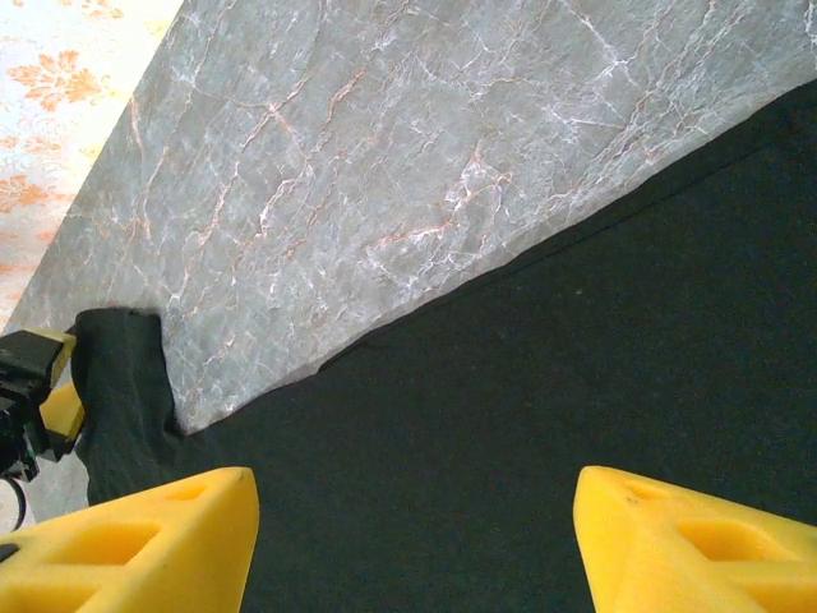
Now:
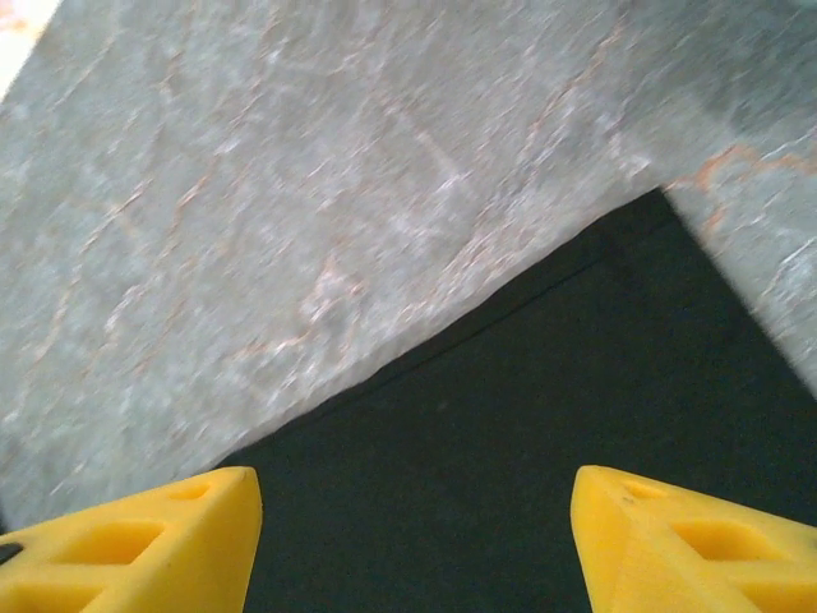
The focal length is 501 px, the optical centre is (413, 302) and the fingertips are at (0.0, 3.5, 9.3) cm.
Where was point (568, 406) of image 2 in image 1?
[714, 296]
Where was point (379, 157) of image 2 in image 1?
[537, 45]
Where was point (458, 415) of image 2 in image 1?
[594, 302]
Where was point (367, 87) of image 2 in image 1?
out of view
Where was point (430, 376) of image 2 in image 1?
[569, 263]
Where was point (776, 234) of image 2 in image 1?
out of view
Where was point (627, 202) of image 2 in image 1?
[811, 80]
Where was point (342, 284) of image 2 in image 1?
[487, 174]
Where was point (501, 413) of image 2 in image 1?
[639, 301]
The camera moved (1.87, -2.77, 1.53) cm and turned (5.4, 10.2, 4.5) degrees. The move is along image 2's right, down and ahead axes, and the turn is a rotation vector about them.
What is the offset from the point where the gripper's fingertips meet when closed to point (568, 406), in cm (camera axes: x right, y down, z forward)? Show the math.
Same point in image 1: (714, 296)
Lens distortion: small
Without the rotation = (714, 296) rotated by (-5.4, -10.2, -4.5) degrees = (604, 324)
Parallax in y = 324 − 406 = -82 px
Pixels from centre = 324 − 302 = 22 px
Depth = (focal length × move down − pixels from centre × move ahead) / parallax = (501 × (-2.77) − 22 × 1.53) / (-82) = (-1387.77 − 33.66) / (-82) = -1421.43 / (-82) = 17.3 cm
Right of the camera = (x − centre x) × depth / focal length = (568 − 413) × 17.3 / 501 = 5.4 cm
Down from the camera = (y − centre y) × depth / focal length = (406 − 302) × 17.3 / 501 = 3.6 cm
From the fingertips = (right, down, depth) − fingertips = (5.4, 3.6, 17.3) − (0.0, 3.5, 9.3) = (5.4, 0.1, 8.0) cm
Would closing now pinch that exact spot? no
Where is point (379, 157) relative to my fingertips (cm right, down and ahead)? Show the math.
Same point in image 1: (537, 45)
Lens distortion: small
Without the rotation = (537, 45) rotated by (-5.4, -10.2, -4.5) degrees = (425, 102)
Parallax in y = 102 − 157 = -55 px
Pixels from centre = 102 − 302 = -200 px
Depth = (focal length × move down − pixels from centre × move ahead) / parallax = (501 × (-2.77) − (-200) × 1.53) / (-55) = (-1387.77 − (-306)) / (-55) = -1081.77 / (-55) = 19.7 cm
Right of the camera = (x − centre x) × depth / focal length = (379 − 413) × 19.7 / 501 = -1.3 cm
Down from the camera = (y − centre y) × depth / focal length = (157 − 302) × 19.7 / 501 = -5.7 cm
From the fingertips = (right, down, depth) − fingertips = (-1.3, -5.7, 19.7) − (0.0, 3.5, 9.3) = (-1.3, -9.2, 10.4) cm
Would closing now pinch that exact spot? no
